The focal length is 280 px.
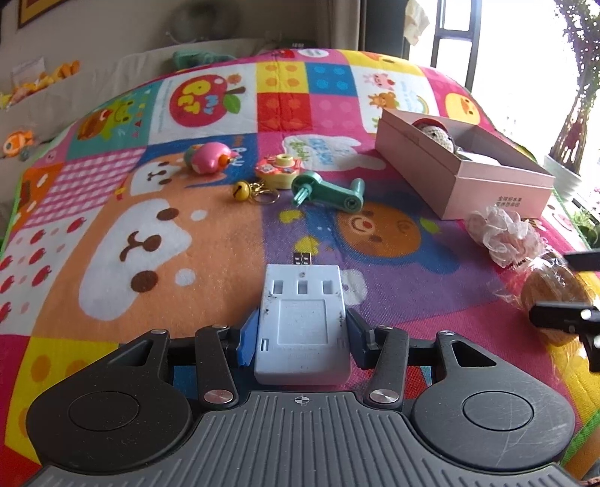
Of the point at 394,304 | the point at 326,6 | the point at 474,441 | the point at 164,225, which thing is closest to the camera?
the point at 474,441

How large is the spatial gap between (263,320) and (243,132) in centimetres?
39.8

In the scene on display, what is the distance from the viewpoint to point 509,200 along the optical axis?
0.255 metres

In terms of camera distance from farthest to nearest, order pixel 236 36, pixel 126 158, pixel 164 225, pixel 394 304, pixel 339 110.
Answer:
pixel 236 36 → pixel 339 110 → pixel 126 158 → pixel 164 225 → pixel 394 304

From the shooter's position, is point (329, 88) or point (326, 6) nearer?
point (329, 88)

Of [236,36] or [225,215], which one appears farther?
[236,36]

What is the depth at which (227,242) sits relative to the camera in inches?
8.63

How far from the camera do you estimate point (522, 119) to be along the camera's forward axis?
166.2 centimetres

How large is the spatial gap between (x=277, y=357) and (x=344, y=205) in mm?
170

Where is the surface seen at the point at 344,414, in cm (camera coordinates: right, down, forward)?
(1.0, 3.8, 5.5)

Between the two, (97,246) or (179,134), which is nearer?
(97,246)

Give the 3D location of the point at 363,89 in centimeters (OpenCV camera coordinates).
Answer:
(12.7, -32.1, 49.5)

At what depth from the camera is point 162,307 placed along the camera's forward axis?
0.167 m

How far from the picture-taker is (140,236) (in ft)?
0.720

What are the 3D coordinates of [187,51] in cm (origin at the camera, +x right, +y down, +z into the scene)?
(-45.3, -78.4, 84.8)

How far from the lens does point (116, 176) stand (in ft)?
1.136

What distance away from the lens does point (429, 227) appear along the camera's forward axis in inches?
9.88

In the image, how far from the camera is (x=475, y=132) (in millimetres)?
392

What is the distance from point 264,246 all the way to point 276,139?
0.260m

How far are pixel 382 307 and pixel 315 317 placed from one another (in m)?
0.062

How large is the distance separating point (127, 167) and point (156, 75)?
33.33 inches

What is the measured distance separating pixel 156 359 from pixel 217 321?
0.303 ft

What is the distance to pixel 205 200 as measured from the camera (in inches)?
10.57
